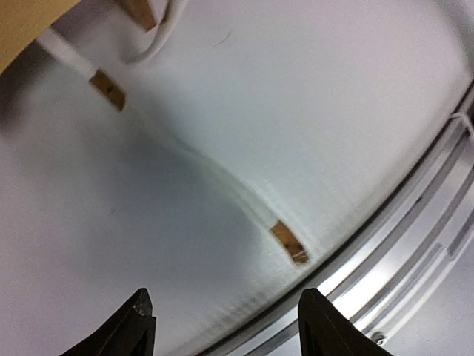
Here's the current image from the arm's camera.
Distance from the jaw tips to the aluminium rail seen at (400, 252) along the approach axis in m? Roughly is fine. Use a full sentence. Counting only the direction the gripper points, the aluminium rail seen at (400, 252) is ahead of the jaw tips by 0.04 metres.
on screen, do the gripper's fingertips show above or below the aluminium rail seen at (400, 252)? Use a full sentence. The gripper's fingertips appear below the aluminium rail seen at (400, 252) in the picture.
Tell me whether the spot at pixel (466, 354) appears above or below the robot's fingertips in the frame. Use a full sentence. In the frame, the spot at pixel (466, 354) is below the robot's fingertips.
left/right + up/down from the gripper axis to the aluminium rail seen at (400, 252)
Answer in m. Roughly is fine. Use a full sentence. The gripper should go 0.12 metres to the right and 0.02 metres down.
